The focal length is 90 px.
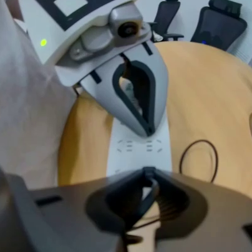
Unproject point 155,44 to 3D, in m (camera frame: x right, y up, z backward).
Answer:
(0.115, 0.375, -0.331)

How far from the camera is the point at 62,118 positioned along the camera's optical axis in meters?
0.22

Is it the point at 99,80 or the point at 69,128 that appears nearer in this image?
the point at 99,80

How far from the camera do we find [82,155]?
182 millimetres

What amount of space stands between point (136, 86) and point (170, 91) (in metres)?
0.11

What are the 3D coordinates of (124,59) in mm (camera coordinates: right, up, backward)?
(-5, 84, -105)

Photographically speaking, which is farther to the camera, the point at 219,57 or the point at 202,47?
the point at 202,47

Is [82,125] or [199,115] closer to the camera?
[199,115]

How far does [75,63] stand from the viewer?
0.09 metres

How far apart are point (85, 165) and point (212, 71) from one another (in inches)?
17.54

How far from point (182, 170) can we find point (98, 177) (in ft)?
0.47

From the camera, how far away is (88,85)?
10.8cm

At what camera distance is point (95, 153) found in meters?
0.18

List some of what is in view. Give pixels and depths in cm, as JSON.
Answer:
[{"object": "strip", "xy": [134, 148], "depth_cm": 13.9}]

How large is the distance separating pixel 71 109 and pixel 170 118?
0.808 feet

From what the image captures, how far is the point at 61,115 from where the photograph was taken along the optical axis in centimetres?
21.5

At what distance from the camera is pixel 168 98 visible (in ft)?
0.62

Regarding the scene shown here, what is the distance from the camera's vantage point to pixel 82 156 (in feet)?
0.59
